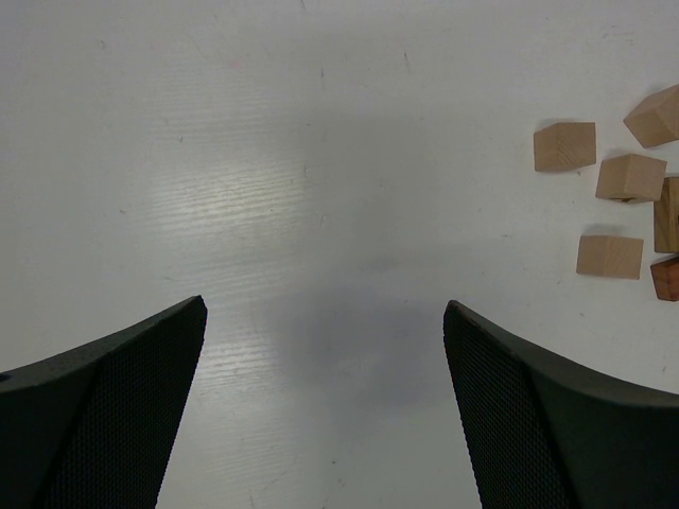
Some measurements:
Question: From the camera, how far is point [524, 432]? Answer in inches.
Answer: 3.2 inches.

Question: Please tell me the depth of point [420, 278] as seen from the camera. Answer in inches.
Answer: 12.4 inches.

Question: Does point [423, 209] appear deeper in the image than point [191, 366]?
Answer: Yep.

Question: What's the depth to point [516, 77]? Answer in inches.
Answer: 12.4 inches.

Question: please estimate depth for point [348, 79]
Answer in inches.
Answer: 11.9 inches.

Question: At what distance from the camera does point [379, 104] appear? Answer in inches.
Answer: 12.0 inches.

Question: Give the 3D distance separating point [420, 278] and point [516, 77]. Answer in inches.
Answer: 6.7 inches.

